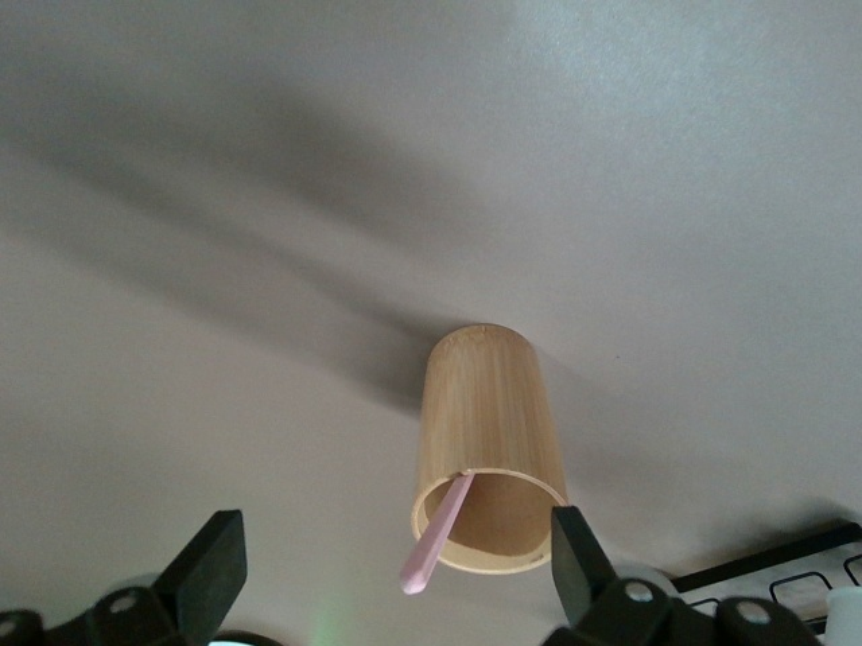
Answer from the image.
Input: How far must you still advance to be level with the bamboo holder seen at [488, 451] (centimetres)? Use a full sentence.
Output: The forward offset of the bamboo holder seen at [488, 451] from the gripper's fingertips along the gripper's axis is 8.1 cm.
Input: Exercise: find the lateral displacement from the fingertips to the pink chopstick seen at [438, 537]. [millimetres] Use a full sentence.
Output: Seen from the wrist camera, the pink chopstick seen at [438, 537] is offset from the fingertips by 13 mm right.
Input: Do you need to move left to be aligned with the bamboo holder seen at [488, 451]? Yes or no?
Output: no
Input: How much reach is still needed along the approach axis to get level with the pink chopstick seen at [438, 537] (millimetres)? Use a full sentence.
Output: Depth-wise, along the approach, the pink chopstick seen at [438, 537] lies in front of the fingers by 22 mm.
